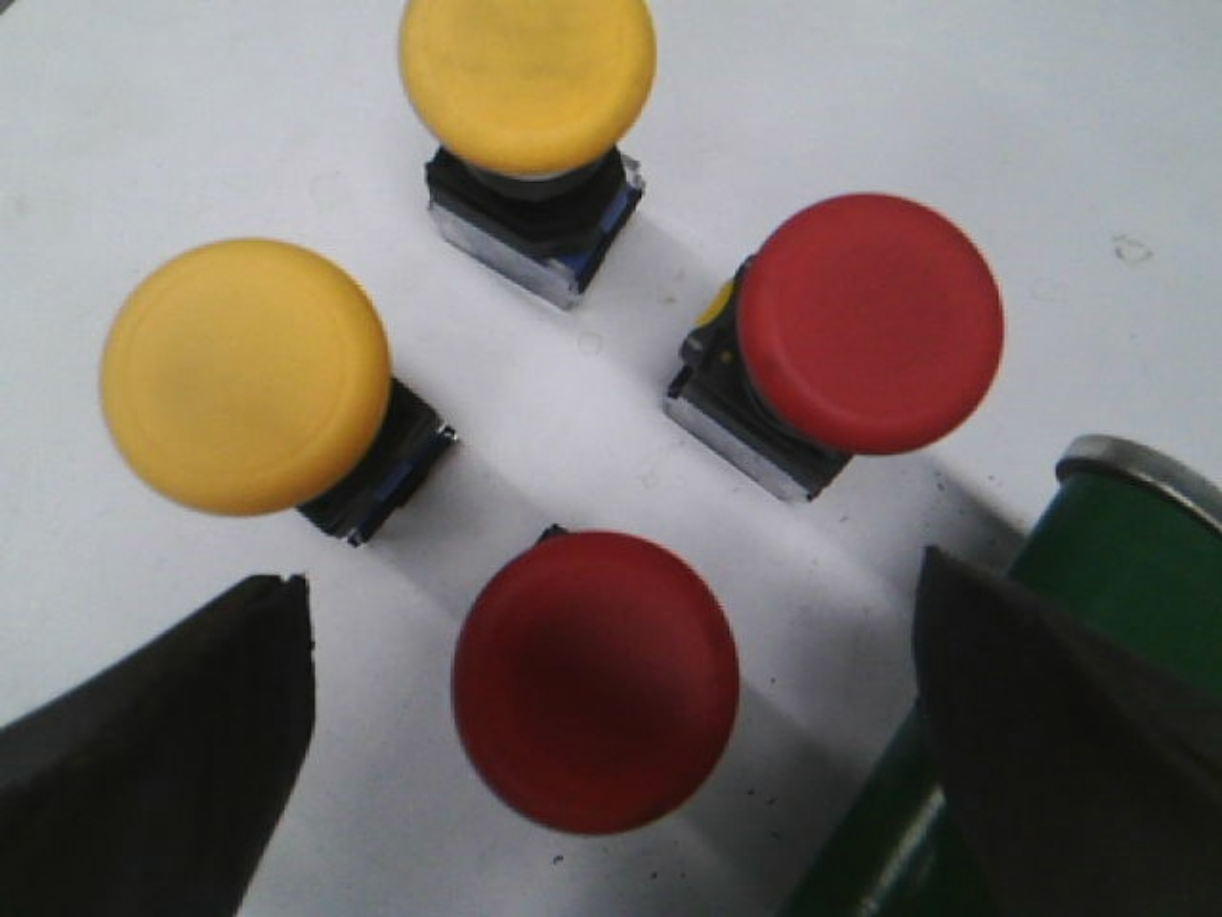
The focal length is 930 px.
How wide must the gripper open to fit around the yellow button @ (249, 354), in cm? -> Probably around 3.7 centimeters.
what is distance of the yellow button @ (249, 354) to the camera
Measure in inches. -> It's about 5.0 inches away.
